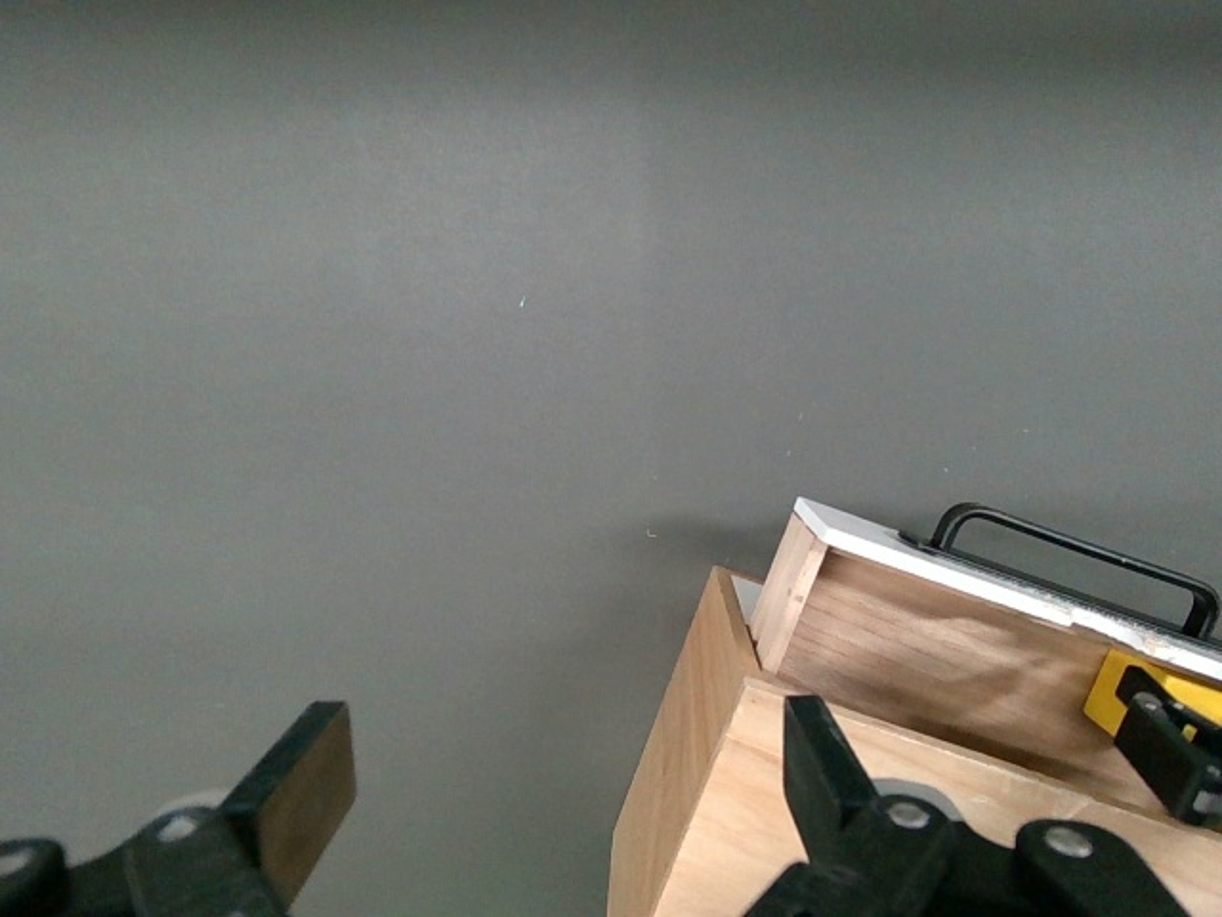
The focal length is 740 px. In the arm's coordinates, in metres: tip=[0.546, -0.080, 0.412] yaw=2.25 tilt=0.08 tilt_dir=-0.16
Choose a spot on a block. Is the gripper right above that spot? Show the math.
Block: at (1102, 703)
Going straight down, the gripper lands at: (636, 469)
Offset right in the image ~ 0.291 m
Offset up in the image ~ -0.133 m
Image right, in the arm's axes = (cos(yaw), sin(yaw)) = (cos(2.25), sin(2.25)) = (-0.628, 0.778)
Image up, in the arm's axes = (-sin(yaw), cos(yaw)) = (-0.778, -0.628)
Move = offset right * image right + offset up * image up = 0.291 * (-0.628, 0.778) + (-0.133) * (-0.778, -0.628) = (-0.079, 0.310) m
Target = tip + move = (0.546, -0.080) + (-0.079, 0.310) = (0.467, 0.230) m
Distance to move = sqrt((-0.079)**2 + 0.310**2) = 0.320 m
Lined up (within 0.02 m)? 0.320 >= 0.02, so no
